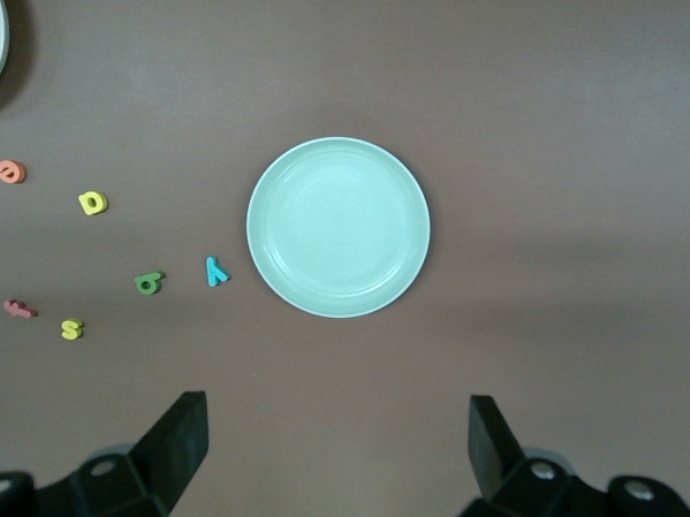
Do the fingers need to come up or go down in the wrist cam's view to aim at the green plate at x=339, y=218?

up

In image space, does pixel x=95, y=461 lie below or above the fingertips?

below

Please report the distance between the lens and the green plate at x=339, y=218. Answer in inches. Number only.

20

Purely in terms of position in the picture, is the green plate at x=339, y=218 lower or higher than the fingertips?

higher

